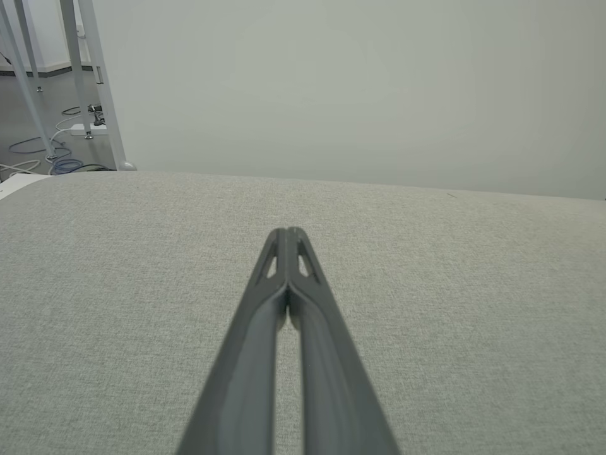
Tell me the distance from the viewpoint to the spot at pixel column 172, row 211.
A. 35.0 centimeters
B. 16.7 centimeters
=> A
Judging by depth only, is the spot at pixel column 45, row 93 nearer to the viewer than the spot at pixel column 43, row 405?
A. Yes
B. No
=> B
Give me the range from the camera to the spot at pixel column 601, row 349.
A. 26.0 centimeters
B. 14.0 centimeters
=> A
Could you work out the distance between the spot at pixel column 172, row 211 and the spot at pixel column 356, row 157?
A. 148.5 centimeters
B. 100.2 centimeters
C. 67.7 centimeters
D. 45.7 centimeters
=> D
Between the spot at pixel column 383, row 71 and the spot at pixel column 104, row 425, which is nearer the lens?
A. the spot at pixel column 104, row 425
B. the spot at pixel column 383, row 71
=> A
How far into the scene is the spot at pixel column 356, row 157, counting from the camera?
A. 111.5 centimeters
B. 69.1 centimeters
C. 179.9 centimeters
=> B
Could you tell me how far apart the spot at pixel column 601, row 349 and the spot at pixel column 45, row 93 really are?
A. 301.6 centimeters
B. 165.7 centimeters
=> A
